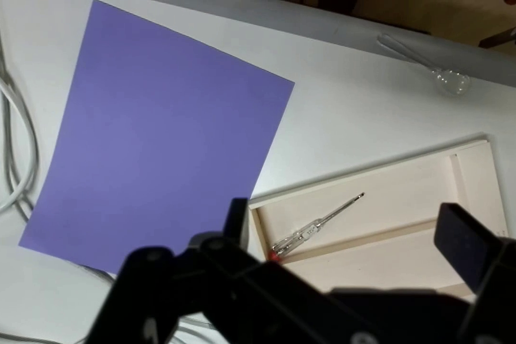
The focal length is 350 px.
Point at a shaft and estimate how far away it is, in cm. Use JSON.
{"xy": [342, 208], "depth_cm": 43.9}
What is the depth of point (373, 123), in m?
0.42
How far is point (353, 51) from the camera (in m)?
0.41
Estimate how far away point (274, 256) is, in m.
0.45
